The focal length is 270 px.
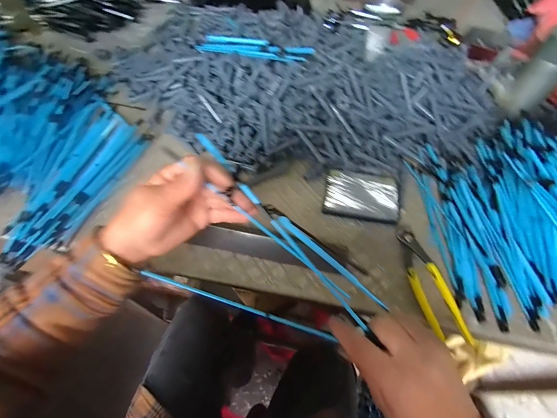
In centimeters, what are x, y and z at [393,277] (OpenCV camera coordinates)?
(16.8, 10.0, 39.5)

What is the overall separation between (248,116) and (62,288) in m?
0.394

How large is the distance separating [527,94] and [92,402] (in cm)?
129.8

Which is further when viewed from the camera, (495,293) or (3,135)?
(3,135)

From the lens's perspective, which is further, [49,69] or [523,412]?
[523,412]

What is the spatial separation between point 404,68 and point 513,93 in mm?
214

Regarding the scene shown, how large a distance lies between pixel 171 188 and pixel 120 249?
0.077m

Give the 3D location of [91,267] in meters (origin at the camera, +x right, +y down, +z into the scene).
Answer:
(-0.173, 0.055, 0.254)

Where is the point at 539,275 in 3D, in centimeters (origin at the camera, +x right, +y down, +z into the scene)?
(35.7, 9.0, 37.2)

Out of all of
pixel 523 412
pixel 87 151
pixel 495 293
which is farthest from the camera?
pixel 523 412

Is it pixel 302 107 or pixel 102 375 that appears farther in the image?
pixel 102 375

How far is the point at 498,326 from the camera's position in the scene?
354 mm

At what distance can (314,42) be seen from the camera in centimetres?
61.8

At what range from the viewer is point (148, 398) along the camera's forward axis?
1.524 ft

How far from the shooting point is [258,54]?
567 millimetres

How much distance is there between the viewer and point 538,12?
0.727 meters

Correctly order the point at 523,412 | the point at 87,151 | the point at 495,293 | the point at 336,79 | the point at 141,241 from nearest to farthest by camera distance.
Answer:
the point at 141,241 → the point at 495,293 → the point at 87,151 → the point at 336,79 → the point at 523,412

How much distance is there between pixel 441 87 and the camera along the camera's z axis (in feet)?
1.843

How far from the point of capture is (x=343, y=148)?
511mm

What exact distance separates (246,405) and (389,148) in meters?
0.929

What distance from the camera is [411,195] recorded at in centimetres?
47.6

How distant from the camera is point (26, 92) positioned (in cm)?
51.4

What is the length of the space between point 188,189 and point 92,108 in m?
0.509
